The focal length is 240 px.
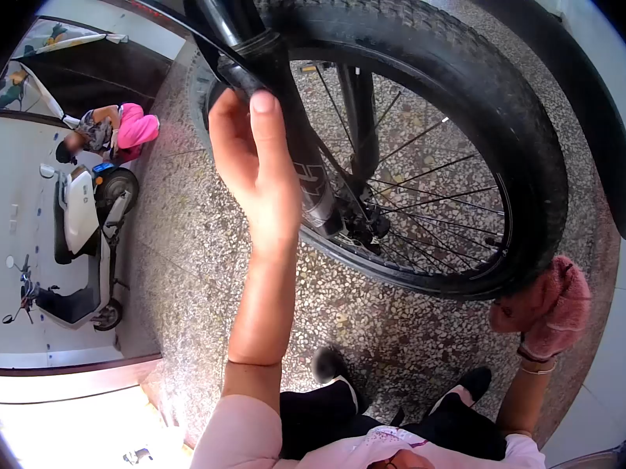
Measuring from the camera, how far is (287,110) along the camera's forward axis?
15.8cm

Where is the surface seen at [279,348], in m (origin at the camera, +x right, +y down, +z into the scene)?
(-0.041, 0.135, 0.263)

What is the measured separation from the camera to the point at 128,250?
1.53 meters

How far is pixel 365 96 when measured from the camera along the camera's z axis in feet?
0.78

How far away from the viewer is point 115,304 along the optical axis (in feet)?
4.99

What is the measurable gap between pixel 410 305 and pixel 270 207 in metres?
0.53

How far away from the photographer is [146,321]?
1.32 metres

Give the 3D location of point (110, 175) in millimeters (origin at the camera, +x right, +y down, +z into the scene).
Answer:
(-1484, -462, 1266)

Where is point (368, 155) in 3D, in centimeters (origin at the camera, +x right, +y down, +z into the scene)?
(7.1, -10.3, 29.5)

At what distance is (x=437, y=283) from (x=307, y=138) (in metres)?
0.39

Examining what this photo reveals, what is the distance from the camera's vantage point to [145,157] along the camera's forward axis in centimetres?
150.5

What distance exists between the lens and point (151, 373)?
4.273 ft

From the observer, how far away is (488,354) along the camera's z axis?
0.44m

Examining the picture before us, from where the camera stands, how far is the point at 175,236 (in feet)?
3.69

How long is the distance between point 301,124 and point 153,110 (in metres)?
2.64

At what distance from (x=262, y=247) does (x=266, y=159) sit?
7.6 cm
